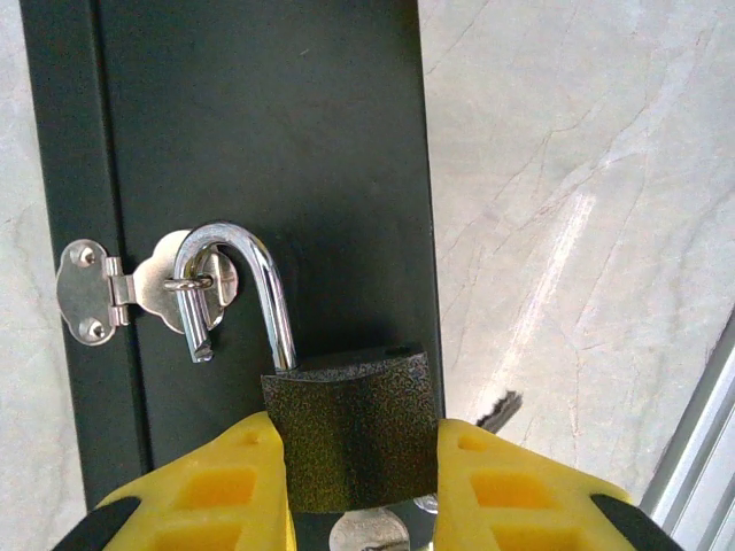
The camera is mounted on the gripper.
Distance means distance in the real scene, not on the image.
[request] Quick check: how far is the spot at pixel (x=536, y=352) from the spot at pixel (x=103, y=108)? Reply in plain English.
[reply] Roughly 0.269m.
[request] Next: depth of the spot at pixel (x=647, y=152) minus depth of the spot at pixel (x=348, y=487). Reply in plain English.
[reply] Depth difference is 0.200m.
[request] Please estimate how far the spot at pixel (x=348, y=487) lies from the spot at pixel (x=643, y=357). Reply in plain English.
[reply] Just about 0.281m.
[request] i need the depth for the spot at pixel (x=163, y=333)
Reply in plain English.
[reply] 0.101m from the camera.
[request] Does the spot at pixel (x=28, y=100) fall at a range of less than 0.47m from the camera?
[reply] yes
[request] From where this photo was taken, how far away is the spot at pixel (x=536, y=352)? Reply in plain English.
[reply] Close to 0.288m.
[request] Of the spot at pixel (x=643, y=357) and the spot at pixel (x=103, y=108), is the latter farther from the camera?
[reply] no
